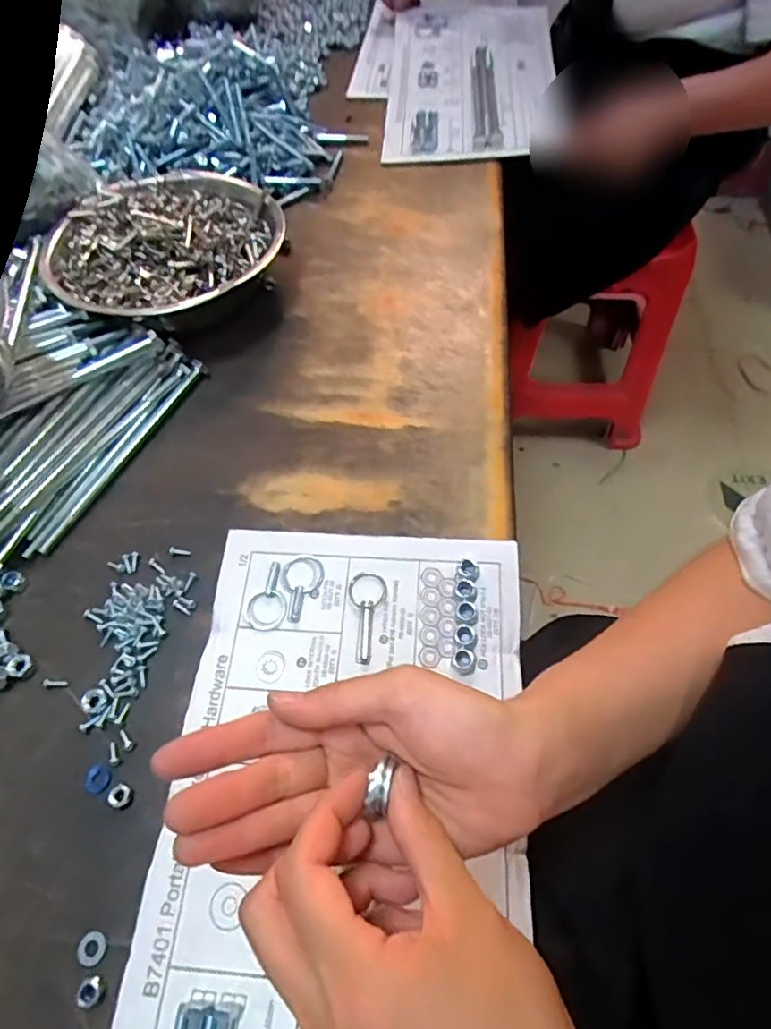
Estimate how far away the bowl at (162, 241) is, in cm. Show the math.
Opposite edges: (42, 252), (280, 251)
Actual size ~ 23.8 cm
Size in pixels = sqrt((280 - 42)**2 + (252 - 251)**2) = 238 px
Focal length ~ 560 px
Distance = focal length * actual size / size in pixels = 560 * 23.8 / 238 = 56.0 cm
